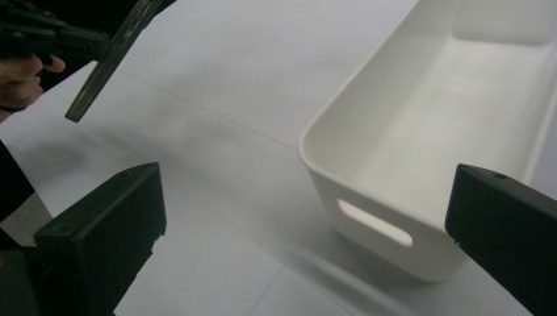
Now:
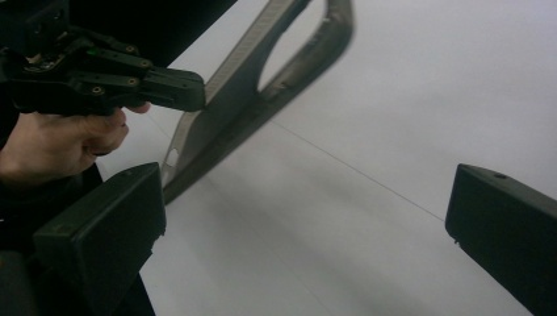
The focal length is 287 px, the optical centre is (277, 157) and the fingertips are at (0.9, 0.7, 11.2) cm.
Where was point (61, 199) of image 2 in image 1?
out of view
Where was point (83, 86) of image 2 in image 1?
[4, 30]
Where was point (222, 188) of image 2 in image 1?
[132, 146]
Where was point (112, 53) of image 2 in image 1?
[30, 13]
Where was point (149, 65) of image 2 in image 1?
[64, 24]
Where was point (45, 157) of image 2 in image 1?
out of view
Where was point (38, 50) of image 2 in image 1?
out of view
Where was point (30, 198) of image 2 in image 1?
out of view
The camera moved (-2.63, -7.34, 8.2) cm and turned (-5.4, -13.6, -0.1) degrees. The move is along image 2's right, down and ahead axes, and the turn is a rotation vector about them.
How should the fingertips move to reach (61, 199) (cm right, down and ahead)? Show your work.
In image 1: out of view, so can't triangulate
Depth ≈ 26.7 cm
Right of the camera ≈ -20.4 cm
Down from the camera ≈ 3.9 cm
Offset = (right, down, depth) - fingertips = (-20.4, 3.9, 26.7) - (0.9, 0.7, 11.2) = (-21.3, 3.2, 15.5) cm
Is that point where the fingertips would close? no
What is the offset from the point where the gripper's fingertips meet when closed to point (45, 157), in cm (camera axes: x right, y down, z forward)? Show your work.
In image 1: out of view, so can't triangulate
Depth ≈ 22.2 cm
Right of the camera ≈ -18.2 cm
Down from the camera ≈ 0.0 cm
Offset = (right, down, depth) - fingertips = (-18.2, 0.0, 22.2) - (0.9, 0.7, 11.2) = (-19.1, -0.7, 11.0) cm
Is that point where the fingertips would close? no
